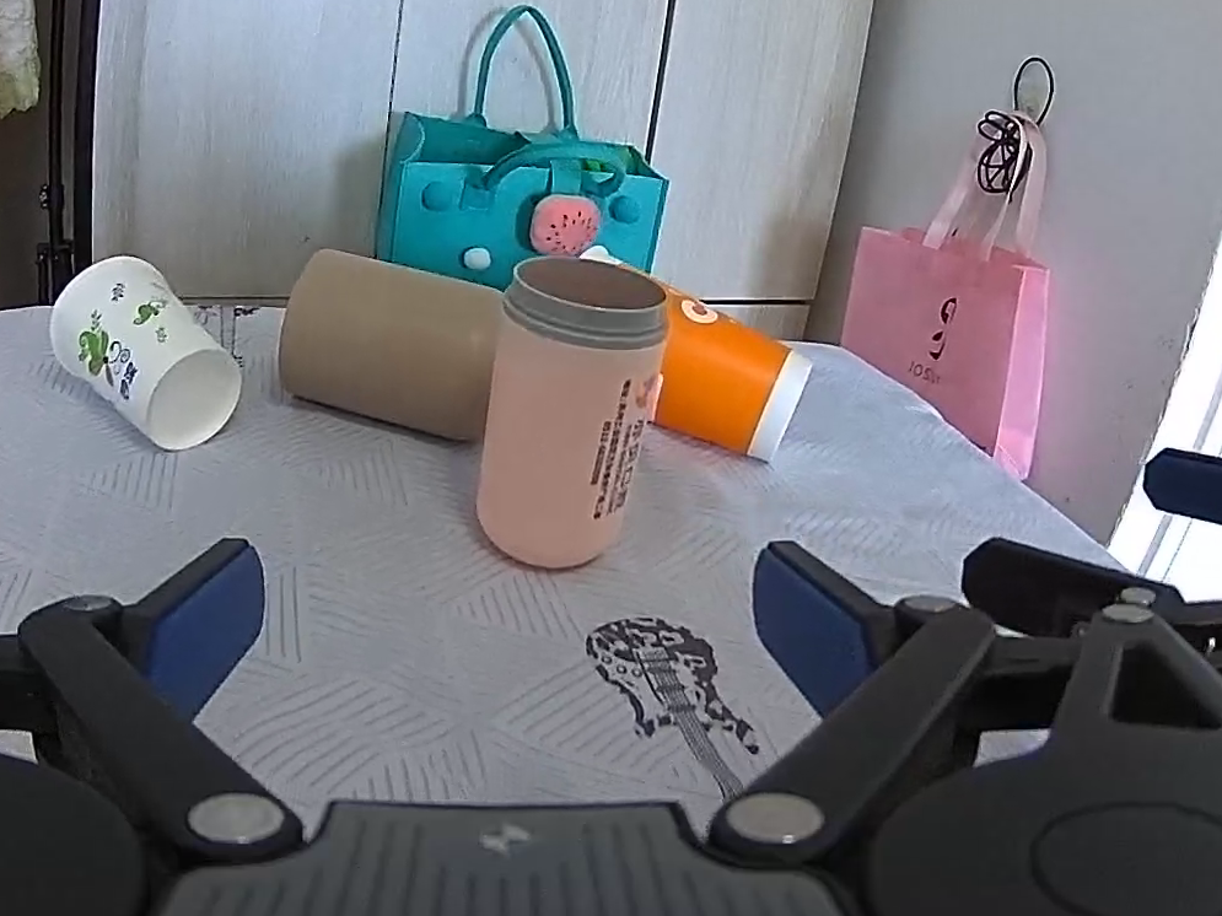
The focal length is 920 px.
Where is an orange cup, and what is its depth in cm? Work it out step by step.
Pixel: (720, 373)
Edge pixels: (690, 439), (742, 324)
Size in the image = √((742 − 690)² + (439 − 324)²) = 126 px
Physical size ≈ 6.6 cm
Distance from the camera = focal length × physical size ÷ size in the image = 920 × 6.6 ÷ 126 = 48.2 cm
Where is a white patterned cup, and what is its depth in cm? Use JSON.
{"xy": [141, 354], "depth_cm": 38.0}
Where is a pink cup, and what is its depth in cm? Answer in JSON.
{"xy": [570, 418], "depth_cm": 32.7}
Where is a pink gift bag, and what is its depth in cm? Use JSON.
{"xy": [946, 344], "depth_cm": 102.3}
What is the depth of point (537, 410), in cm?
33.1
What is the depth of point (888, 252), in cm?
110.8
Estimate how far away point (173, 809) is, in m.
0.060
